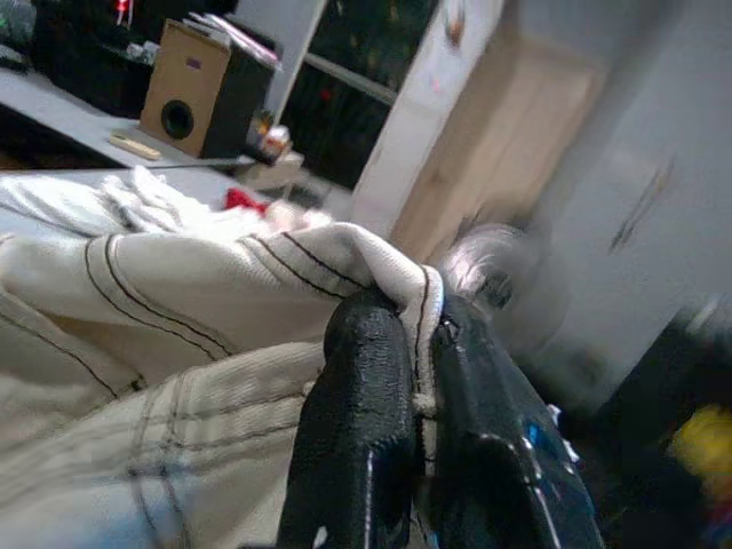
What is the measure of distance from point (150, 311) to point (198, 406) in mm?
32

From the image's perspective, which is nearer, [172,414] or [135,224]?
[172,414]

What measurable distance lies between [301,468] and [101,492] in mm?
72

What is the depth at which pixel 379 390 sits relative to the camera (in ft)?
0.207

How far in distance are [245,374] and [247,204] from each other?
882mm

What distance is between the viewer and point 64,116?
93.6 centimetres

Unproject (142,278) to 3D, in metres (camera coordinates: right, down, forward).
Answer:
(-0.056, 0.000, 0.116)

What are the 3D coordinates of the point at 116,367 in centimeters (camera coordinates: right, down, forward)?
(-7.3, 2.6, 13.5)

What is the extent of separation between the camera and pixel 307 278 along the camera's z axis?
99 millimetres

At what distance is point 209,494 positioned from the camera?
0.319 ft

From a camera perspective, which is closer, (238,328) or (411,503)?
(411,503)

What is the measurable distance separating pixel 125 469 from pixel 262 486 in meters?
0.035

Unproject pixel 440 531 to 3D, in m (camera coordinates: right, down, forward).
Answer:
(0.010, 0.035, 0.064)

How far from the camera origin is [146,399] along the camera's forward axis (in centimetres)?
11.1

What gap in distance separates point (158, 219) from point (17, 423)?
0.634 meters

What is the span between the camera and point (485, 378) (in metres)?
0.065

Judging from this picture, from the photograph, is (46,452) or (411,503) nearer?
(411,503)

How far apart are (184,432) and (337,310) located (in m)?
0.049

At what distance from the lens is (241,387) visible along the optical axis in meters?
0.101

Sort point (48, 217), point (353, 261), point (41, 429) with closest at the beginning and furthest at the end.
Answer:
point (353, 261), point (41, 429), point (48, 217)

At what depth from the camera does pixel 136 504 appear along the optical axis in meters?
0.101

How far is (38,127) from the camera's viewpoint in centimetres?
87.4

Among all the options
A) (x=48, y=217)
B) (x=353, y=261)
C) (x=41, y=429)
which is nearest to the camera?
(x=353, y=261)
